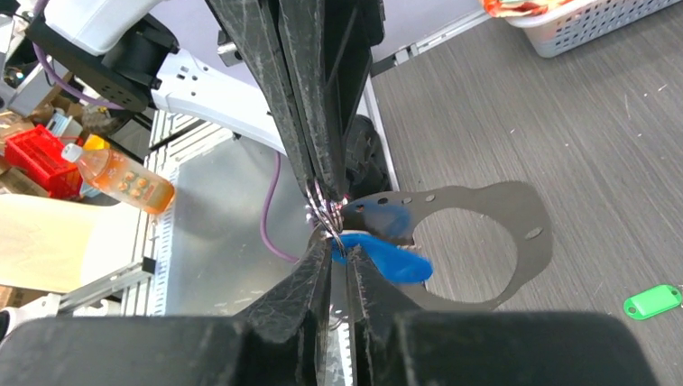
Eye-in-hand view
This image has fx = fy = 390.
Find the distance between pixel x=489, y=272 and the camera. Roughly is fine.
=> 45 cm
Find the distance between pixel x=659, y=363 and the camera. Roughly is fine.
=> 35 cm
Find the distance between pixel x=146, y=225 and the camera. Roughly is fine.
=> 83 cm
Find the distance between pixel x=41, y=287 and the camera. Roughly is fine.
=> 142 cm
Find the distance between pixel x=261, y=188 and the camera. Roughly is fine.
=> 71 cm
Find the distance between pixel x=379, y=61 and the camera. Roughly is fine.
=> 72 cm
